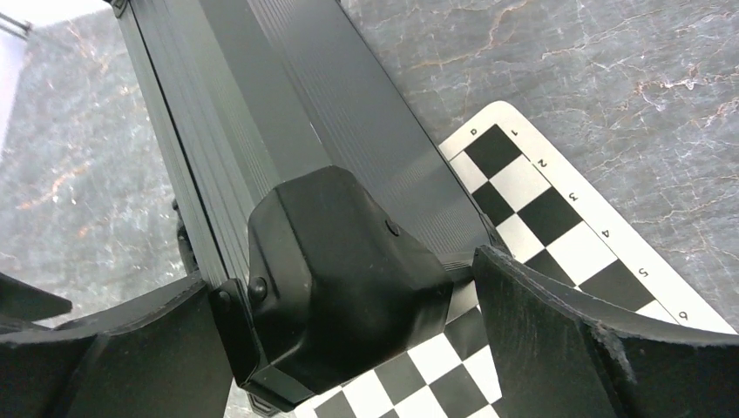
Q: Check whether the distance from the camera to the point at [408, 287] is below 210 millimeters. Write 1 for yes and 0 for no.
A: 1
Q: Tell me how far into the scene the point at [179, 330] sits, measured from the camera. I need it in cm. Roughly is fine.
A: approx. 9 centimeters
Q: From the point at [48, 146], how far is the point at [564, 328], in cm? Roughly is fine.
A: approx. 79 centimeters
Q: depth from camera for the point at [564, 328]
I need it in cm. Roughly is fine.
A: approx. 8 centimeters
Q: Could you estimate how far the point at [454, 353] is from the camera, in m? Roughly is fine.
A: approx. 0.32 meters
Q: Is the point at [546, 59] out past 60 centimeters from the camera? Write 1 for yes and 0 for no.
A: 0
